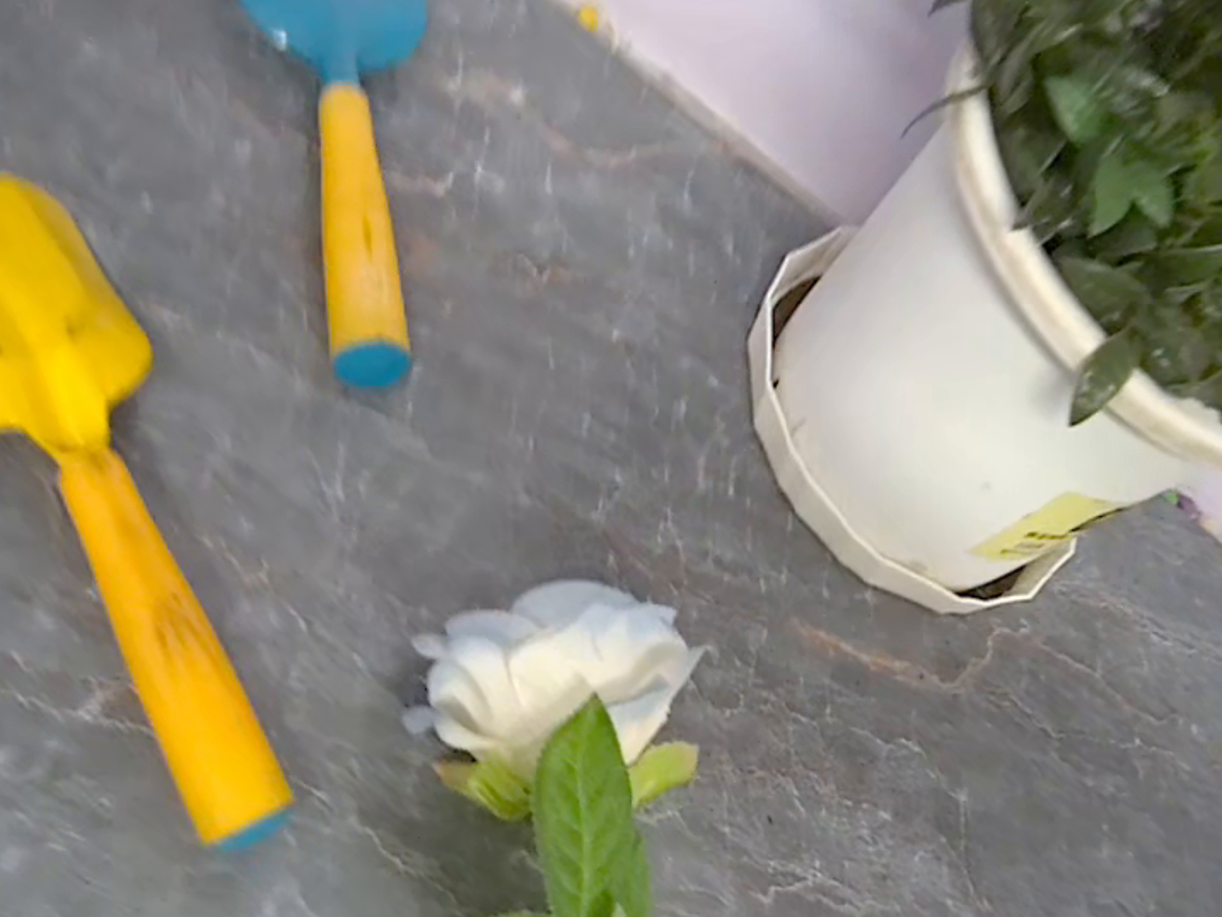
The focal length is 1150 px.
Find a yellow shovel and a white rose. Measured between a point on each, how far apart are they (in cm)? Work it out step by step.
Yellow shovel: pixel (7, 344), depth: about 30.3 cm
White rose: pixel (576, 642), depth: about 30.7 cm
Difference across the image: about 16.7 cm
Depth difference = 30.7 - 30.3 = 0.4 cm
Distance = sqrt(difference across the image^2 + depth difference^2) = sqrt(16.7^2 + 0.4^2) = 16.7 cm
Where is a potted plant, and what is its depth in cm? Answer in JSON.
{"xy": [1156, 251], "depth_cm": 33.0}
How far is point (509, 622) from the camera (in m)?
0.31
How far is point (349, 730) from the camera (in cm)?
33.6
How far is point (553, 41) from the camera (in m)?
0.48
